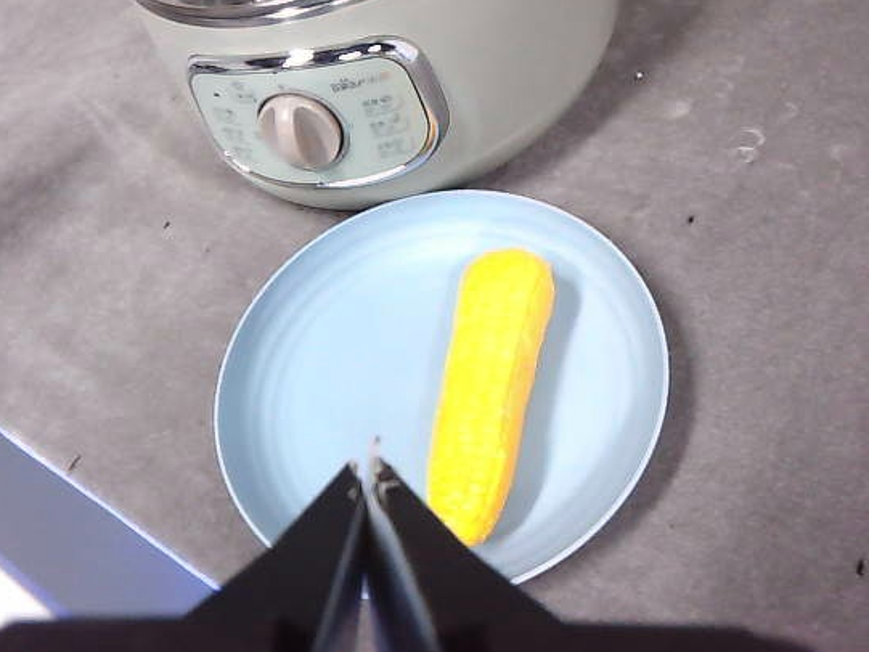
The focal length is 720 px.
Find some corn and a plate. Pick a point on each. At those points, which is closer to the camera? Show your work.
Corn: at (506, 293), depth ~ 30.6 cm
Plate: at (334, 354), depth ~ 36.0 cm
Compare the depths: 30.6 < 36.0
Closer: corn
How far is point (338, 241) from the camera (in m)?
0.376
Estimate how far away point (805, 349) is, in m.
0.297
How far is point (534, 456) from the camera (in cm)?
30.3
